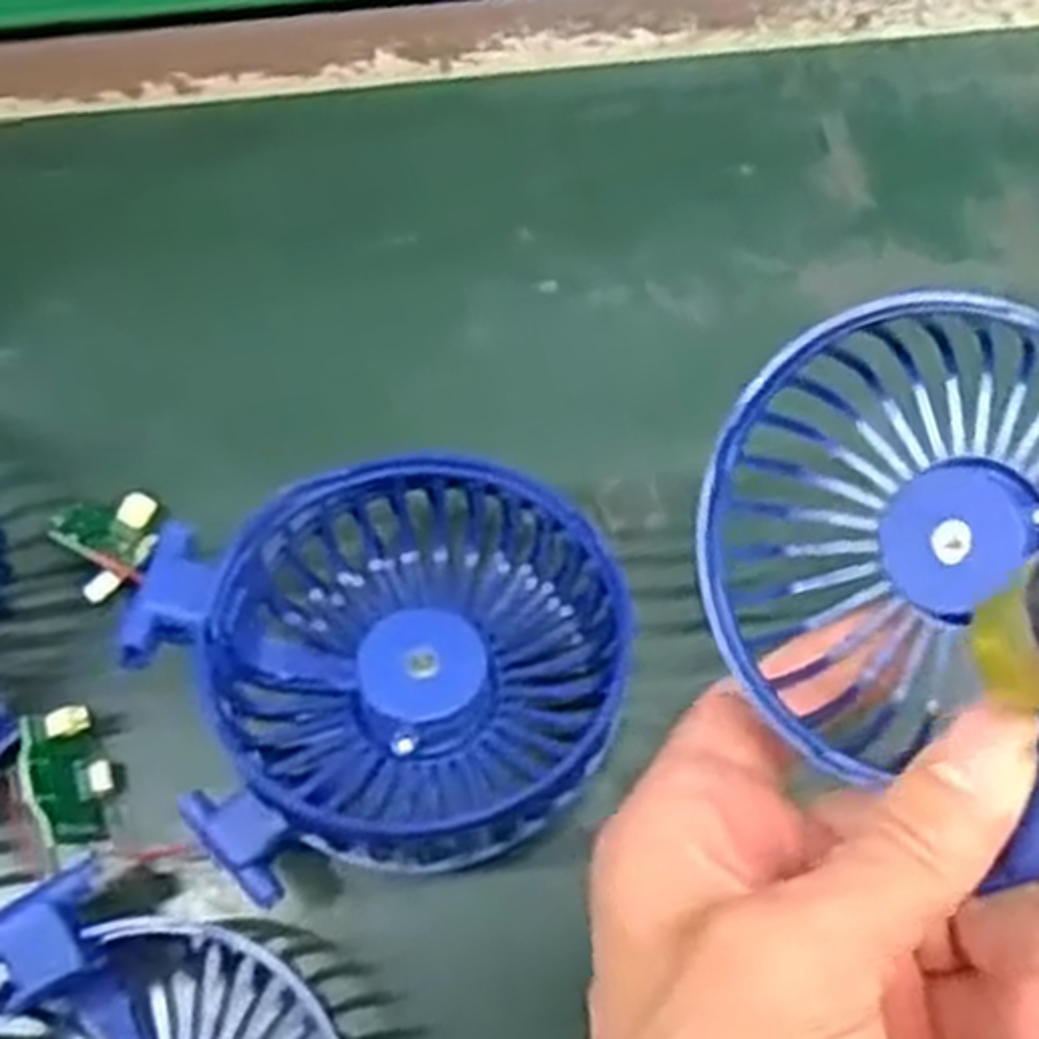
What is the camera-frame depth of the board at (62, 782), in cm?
34.5
